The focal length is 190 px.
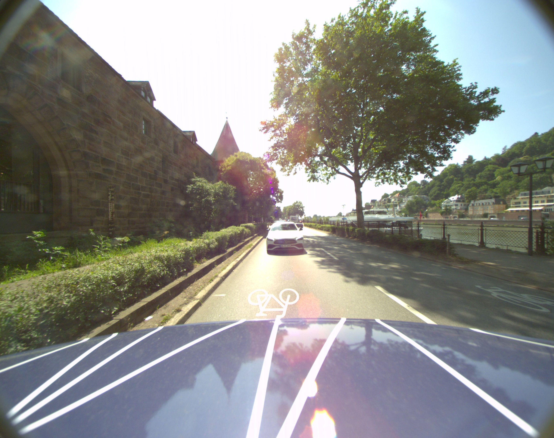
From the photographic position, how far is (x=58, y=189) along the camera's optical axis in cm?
778

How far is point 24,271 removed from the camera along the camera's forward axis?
5348 mm

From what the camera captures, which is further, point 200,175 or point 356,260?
point 200,175

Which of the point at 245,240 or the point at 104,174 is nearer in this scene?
the point at 104,174

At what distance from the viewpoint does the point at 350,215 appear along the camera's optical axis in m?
52.8

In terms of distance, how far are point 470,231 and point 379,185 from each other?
1686cm

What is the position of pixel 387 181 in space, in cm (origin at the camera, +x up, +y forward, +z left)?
(524, 2569, -1445)

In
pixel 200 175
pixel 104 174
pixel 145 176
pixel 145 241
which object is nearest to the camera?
pixel 104 174

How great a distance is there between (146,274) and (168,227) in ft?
34.6

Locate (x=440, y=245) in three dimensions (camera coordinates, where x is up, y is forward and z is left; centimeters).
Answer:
(-98, 781, -653)

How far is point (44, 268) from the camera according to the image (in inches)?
214

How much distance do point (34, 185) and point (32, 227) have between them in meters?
1.55

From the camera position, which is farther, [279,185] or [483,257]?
[279,185]

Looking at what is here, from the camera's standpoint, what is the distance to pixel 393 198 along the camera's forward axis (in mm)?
40589

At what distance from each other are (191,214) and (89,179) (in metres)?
8.41

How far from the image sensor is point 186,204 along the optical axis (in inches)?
712

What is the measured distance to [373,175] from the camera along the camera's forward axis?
23709mm

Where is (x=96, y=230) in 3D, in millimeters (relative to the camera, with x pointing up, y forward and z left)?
(-426, 9113, 8495)

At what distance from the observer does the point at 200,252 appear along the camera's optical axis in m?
6.09

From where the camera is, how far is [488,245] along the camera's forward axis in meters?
9.74

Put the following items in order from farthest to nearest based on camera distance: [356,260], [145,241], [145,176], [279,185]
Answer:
1. [279,185]
2. [145,176]
3. [145,241]
4. [356,260]

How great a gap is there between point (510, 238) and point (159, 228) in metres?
19.6

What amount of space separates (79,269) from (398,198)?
4751 cm
